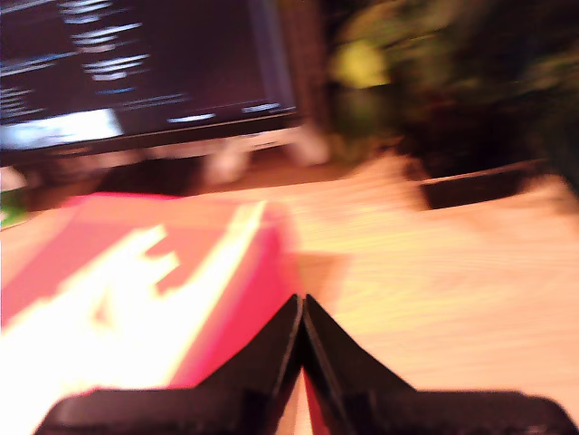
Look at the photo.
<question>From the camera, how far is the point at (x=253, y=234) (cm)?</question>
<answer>about 32.2cm</answer>
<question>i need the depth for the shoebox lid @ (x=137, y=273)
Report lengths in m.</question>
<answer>about 0.317m</answer>
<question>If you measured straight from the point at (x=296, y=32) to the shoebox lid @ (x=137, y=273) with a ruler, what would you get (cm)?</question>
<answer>about 27.1cm</answer>
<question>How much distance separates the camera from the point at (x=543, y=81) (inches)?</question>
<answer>about 13.6in</answer>
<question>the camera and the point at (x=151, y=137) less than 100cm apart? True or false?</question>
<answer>true</answer>
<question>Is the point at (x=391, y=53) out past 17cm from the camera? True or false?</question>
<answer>true</answer>
